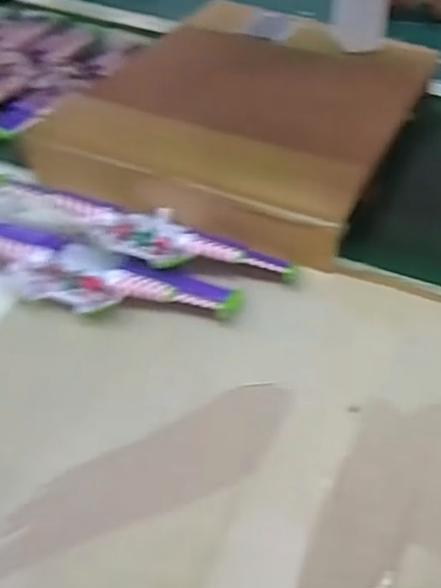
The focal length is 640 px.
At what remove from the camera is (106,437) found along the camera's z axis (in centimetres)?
52.2

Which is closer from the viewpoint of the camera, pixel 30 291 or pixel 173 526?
pixel 173 526

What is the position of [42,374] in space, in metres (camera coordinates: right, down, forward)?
(-0.140, 0.068, 0.558)

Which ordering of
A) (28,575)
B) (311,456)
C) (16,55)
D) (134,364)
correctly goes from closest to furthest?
1. (28,575)
2. (311,456)
3. (134,364)
4. (16,55)

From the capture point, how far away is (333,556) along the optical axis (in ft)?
1.408

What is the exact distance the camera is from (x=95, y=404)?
1.778 feet

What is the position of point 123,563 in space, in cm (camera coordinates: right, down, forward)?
(-6.2, 18.3, 44.2)

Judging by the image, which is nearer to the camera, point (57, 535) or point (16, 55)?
point (57, 535)

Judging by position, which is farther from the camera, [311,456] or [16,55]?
[16,55]

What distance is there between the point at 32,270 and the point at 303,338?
0.828 feet

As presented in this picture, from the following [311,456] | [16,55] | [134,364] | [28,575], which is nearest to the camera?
[28,575]

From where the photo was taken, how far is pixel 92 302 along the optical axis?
0.597m

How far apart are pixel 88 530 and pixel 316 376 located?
0.214 metres

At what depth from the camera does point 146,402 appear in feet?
1.793

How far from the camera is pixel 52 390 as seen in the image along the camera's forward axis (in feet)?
1.797

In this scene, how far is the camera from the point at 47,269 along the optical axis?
24.51 inches

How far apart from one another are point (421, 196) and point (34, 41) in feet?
2.685

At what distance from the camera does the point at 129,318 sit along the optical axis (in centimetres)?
59.2

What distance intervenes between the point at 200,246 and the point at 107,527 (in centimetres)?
26.3

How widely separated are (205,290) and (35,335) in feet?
0.489

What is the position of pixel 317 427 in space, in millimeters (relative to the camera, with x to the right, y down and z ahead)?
(81, 110, 510)

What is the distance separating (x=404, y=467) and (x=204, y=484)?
0.506 feet

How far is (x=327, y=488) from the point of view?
468 millimetres
